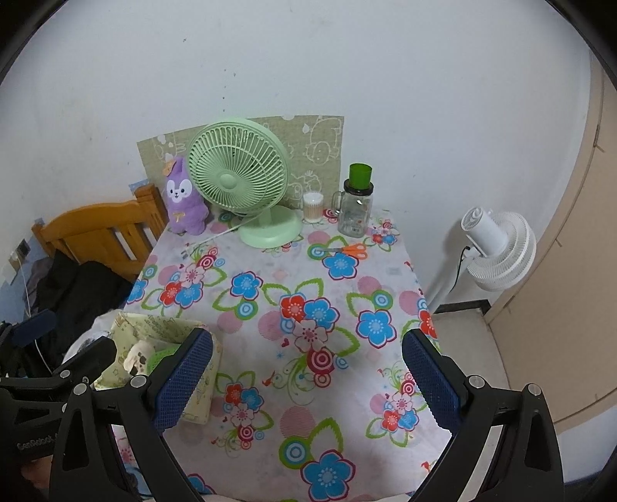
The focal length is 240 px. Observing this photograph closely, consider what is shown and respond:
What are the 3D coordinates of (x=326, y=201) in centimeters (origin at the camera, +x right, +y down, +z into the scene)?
(6.0, -19.1, 70.0)

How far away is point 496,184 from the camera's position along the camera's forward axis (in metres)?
0.620

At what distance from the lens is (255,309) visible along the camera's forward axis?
469mm

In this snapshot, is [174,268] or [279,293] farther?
[174,268]

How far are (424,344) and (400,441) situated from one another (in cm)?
33.1

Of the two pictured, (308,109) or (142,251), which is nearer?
(308,109)

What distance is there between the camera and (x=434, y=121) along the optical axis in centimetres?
50.0

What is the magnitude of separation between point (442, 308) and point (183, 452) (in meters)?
1.406

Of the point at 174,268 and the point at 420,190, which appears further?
the point at 420,190

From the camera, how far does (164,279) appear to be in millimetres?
525

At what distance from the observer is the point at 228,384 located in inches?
14.18

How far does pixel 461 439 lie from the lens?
0.040 m

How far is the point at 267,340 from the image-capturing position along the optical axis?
1.383 ft

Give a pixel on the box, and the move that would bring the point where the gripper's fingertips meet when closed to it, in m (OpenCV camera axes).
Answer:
(154, 332), offset (-0.285, 0.091, 0.238)

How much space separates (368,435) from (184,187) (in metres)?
0.696

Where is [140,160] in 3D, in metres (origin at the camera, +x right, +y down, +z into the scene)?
(-0.511, -0.322, 0.548)

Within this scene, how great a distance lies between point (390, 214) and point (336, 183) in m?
0.193

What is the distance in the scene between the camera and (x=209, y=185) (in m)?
0.428
